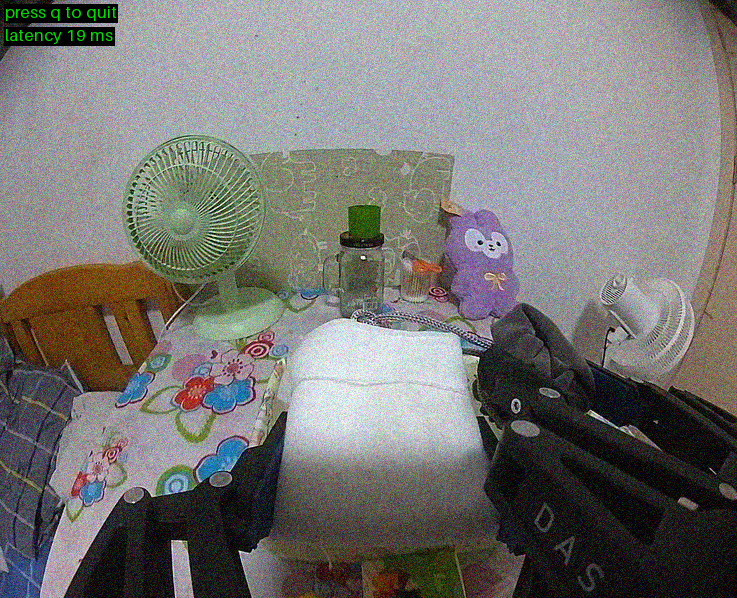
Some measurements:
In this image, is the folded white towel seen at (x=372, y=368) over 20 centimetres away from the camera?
no

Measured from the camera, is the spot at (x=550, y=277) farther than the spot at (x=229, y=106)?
yes

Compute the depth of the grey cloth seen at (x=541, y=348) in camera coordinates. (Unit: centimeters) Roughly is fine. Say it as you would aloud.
eleven centimetres

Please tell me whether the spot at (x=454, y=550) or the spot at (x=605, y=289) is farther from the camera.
the spot at (x=605, y=289)

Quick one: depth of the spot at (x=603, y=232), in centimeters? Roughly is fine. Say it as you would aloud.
sixty-five centimetres

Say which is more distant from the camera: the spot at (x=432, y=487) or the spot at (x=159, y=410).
the spot at (x=159, y=410)

